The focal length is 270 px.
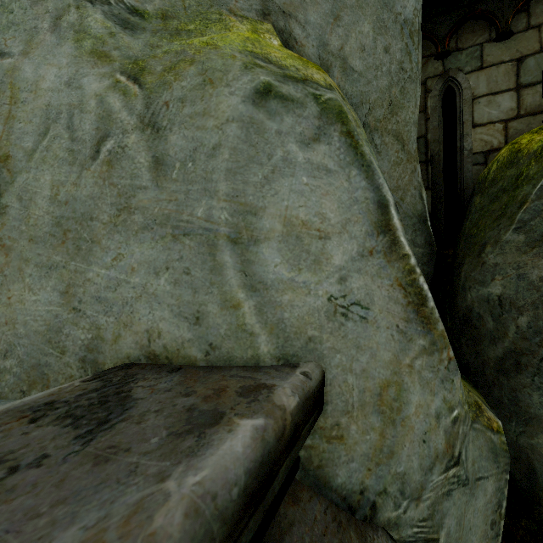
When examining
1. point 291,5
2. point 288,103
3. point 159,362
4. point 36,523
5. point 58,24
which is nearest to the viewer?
point 36,523

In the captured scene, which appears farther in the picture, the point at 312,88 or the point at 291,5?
the point at 291,5

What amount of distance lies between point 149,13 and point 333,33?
3.60 feet

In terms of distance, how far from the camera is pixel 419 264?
93.3 inches

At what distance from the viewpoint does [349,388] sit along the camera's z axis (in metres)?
1.04

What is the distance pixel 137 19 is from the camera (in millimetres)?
1372

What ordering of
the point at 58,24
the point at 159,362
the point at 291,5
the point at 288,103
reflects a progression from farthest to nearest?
the point at 291,5 > the point at 58,24 > the point at 288,103 > the point at 159,362

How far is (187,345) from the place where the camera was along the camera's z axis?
102 cm

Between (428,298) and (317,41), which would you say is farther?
(317,41)

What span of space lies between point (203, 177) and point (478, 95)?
3.44 metres

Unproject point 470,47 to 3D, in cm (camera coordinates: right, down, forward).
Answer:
(216, -243, 294)

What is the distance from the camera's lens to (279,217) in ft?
3.62

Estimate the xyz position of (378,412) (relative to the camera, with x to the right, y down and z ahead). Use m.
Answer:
(0.42, 0.55, 1.06)

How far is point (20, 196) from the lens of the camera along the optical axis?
1180 millimetres

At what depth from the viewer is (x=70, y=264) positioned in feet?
3.68

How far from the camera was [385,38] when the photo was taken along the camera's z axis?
188cm

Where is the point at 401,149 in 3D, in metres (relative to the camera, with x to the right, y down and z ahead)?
(1.01, -0.94, 2.11)

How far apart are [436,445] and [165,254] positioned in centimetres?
136

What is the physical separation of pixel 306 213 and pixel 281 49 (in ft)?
3.03

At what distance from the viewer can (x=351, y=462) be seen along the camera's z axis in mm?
990

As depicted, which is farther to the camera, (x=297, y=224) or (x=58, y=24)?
(x=58, y=24)

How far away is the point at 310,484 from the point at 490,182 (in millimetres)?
2509

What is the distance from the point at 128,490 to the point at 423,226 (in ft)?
8.31
